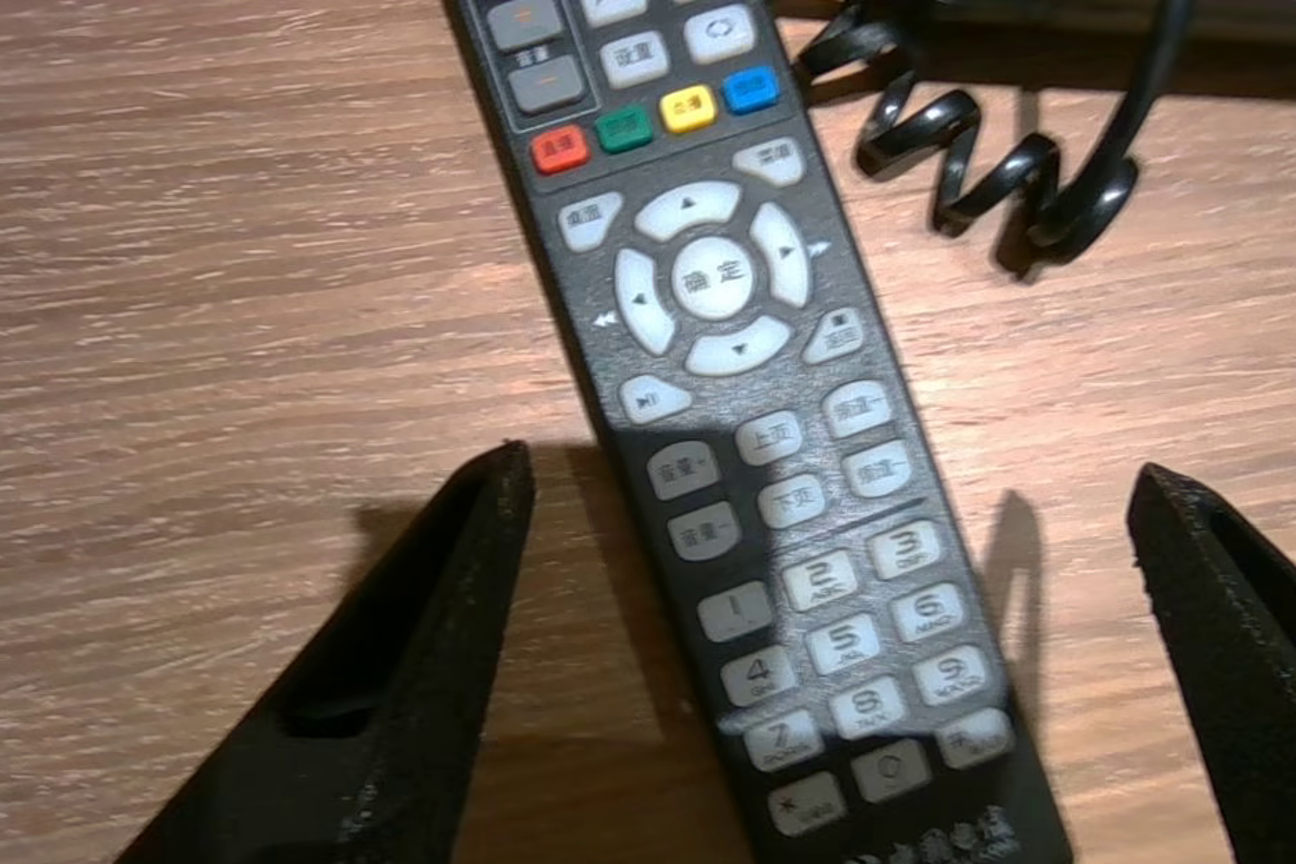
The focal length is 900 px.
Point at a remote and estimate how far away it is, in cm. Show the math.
Pixel: (661, 156)
Opposite edges: (626, 498), (908, 394)
Apparent size = √((908 − 626)² + (498 − 394)²) = 301 px
Actual size ≈ 5.0 cm
Depth = focal length × actual size ÷ apparent size = 900 × 5.0 ÷ 301 = 15.0 cm
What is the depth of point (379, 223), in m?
0.15
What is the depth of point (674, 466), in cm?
14.6
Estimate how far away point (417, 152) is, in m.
0.16
